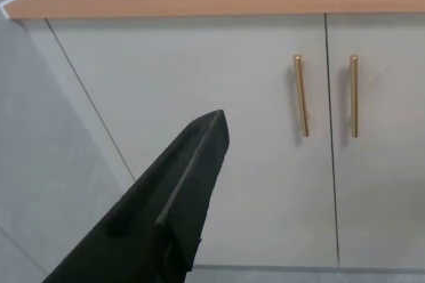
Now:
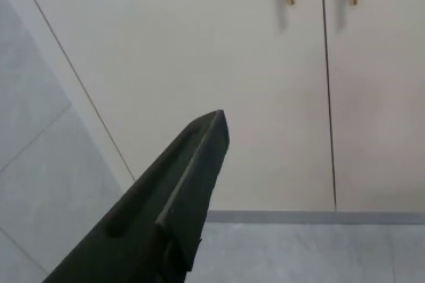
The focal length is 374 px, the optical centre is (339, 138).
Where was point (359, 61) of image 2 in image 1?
[359, 166]
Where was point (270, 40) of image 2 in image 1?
[287, 152]
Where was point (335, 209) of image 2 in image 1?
[337, 264]
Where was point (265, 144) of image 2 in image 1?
[280, 219]
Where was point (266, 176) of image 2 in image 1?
[280, 241]
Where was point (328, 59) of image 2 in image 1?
[334, 165]
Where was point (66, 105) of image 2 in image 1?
[118, 192]
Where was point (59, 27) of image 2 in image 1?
[119, 141]
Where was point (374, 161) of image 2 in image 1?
[371, 232]
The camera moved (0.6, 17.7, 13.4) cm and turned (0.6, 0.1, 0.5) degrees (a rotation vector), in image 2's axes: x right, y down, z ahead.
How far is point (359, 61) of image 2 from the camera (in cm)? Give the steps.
In image 1: (359, 166)
Lens distortion: small
Corrected for the turn = (359, 166) rotated by (-0.6, -0.1, -0.5) degrees = (359, 170)
Disparity in y = 170 - 61 = 109 px
Pixels from centre = 170 - 138 = 32 px
Depth = (focal length × move down - pixels from centre × move ahead) / disparity = (374 × 17.7 - 32 × 13.4) / 109 = (6619.8 - 428.8) / 109 = 6191 / 109 = 56.8 cm
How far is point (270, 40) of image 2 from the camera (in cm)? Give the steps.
In image 1: (287, 152)
Lens distortion: small
Corrected for the turn = (287, 152) rotated by (-0.6, -0.1, -0.5) degrees = (286, 156)
Disparity in y = 156 - 40 = 116 px
Pixels from centre = 156 - 138 = 18 px
Depth = (focal length × move down - pixels from centre × move ahead) / disparity = (374 × 17.7 - 18 × 13.4) / 116 = (6619.8 - 241.2) / 116 = 6378.6 / 116 = 55.0 cm
